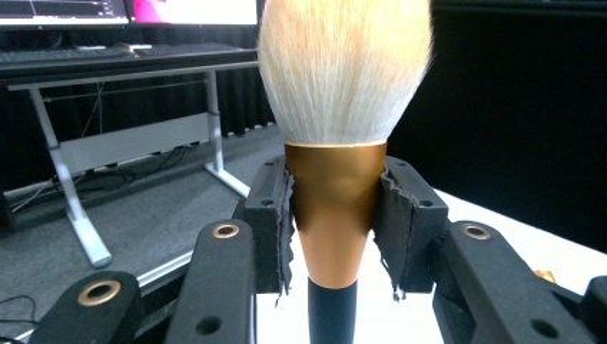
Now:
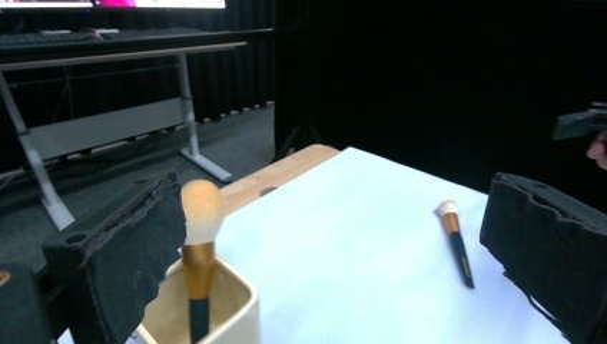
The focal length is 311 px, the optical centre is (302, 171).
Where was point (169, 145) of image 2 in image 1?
[194, 160]
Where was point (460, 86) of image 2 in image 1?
[516, 110]
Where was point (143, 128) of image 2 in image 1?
[170, 142]
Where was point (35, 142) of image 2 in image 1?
[65, 156]
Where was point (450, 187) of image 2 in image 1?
[527, 231]
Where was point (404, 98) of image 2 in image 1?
[449, 120]
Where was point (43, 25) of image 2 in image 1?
[80, 40]
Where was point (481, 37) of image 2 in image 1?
[544, 58]
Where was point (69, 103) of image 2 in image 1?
[99, 117]
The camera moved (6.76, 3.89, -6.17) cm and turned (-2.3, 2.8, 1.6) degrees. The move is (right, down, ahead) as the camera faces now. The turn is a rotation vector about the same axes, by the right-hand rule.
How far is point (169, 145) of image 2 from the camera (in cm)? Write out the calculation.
Same point in image 1: (194, 160)
Lens distortion: small
Corrected for the turn = (194, 160) rotated by (2.3, -2.8, -1.6) degrees = (176, 150)
Disparity in x = 176 - 169 = 7 px, too small to triangulate
Depth: about 208.7 cm
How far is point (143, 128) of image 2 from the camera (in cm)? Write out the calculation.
Same point in image 1: (170, 142)
Lens distortion: small
Corrected for the turn = (170, 142) rotated by (2.3, -2.8, -1.6) degrees = (150, 133)
Disparity in x = 150 - 143 = 7 px, too small to triangulate
Depth: about 164.5 cm
